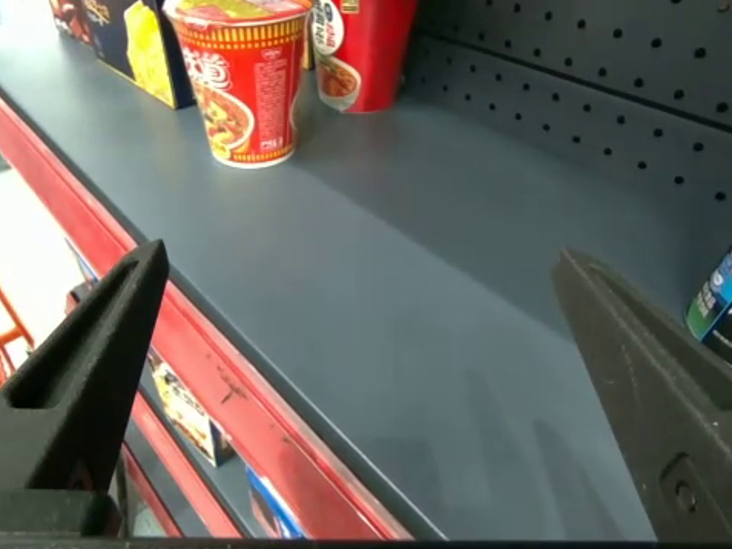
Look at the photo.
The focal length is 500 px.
closest to lens, pixel (527,190) or pixel (141,106): Pixel (527,190).
pixel (688,381) distance from viewpoint: 8.6cm.
pixel (407,333) distance from lens: 28.0cm.
less depth (pixel (303,350) vs pixel (211,249)): Pixel (303,350).
distance pixel (688,381) to pixel (303,350): 20.1cm.
Distance (pixel (527,190), pixel (211,249)): 23.8cm.
